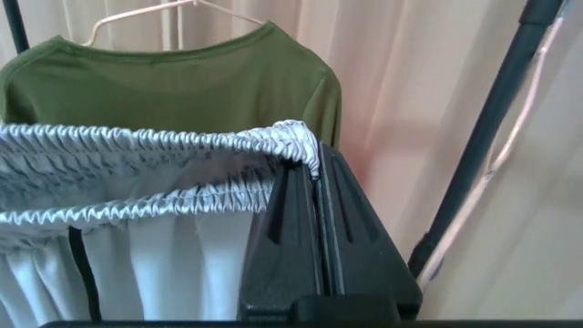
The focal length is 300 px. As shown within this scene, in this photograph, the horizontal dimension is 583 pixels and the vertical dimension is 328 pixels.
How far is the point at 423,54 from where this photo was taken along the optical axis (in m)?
0.42

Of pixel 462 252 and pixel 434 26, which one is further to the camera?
pixel 462 252

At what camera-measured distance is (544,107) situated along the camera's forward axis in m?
0.41

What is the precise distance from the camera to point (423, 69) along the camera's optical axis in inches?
16.95

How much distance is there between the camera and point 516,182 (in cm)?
47.1

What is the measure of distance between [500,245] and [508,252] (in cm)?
2.2

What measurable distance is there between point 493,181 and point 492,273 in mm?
199

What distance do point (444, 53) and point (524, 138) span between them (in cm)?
18.0

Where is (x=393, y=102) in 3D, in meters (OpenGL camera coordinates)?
(0.161, 0.098, -0.465)

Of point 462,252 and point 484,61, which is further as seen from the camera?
point 462,252

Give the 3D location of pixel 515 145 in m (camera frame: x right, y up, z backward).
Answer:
(0.342, 0.030, -0.445)

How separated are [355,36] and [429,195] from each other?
300 millimetres

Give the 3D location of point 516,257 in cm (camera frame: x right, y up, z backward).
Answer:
(41.2, -16.9, -53.2)

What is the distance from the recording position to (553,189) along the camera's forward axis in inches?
18.07

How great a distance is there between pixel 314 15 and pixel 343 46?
0.06 meters

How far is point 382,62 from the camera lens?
1.452 ft

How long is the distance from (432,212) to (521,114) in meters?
0.21

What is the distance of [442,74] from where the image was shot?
426mm

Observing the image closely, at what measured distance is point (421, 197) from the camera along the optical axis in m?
0.53

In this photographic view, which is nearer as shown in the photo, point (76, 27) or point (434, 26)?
point (434, 26)

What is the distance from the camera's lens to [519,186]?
47.2cm
